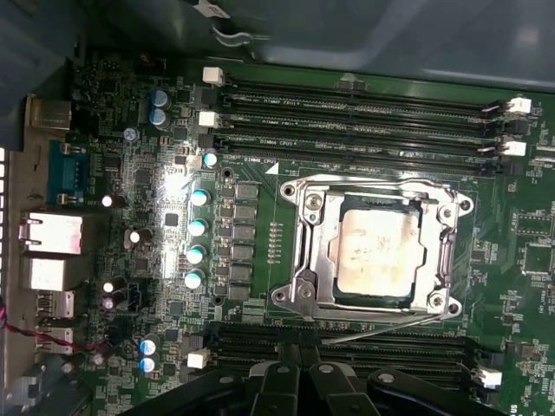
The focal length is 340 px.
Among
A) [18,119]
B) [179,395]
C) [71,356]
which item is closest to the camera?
[179,395]

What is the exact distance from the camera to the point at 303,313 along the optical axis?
7.19 inches

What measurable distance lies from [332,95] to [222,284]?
11.4 centimetres

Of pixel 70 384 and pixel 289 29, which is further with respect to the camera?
pixel 70 384

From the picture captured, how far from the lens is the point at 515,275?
7.40 inches

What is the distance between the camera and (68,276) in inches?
6.04

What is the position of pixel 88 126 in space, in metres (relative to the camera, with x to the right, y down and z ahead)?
(-0.092, -0.042, 0.164)

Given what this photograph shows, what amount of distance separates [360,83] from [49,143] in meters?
0.156

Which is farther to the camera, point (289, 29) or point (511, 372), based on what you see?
point (511, 372)

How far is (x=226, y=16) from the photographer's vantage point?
135 millimetres

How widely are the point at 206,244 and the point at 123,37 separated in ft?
0.345

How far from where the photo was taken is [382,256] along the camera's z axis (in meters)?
0.176

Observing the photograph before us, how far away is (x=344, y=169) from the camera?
0.180m

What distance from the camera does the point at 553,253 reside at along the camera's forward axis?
18.8cm

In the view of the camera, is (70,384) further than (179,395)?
Yes

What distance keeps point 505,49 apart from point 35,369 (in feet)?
0.835

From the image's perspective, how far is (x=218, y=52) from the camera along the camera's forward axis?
16.9cm

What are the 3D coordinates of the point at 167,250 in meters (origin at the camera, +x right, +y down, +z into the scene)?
(-0.057, 0.020, 0.179)

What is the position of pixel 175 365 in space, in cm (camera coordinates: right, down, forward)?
(-5.5, 8.2, 18.3)

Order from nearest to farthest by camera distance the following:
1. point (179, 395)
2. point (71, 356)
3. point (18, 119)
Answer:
1. point (179, 395)
2. point (18, 119)
3. point (71, 356)

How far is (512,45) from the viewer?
13.9 centimetres

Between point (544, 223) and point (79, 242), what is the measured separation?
0.777 ft

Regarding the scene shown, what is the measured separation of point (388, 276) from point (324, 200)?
0.051 meters
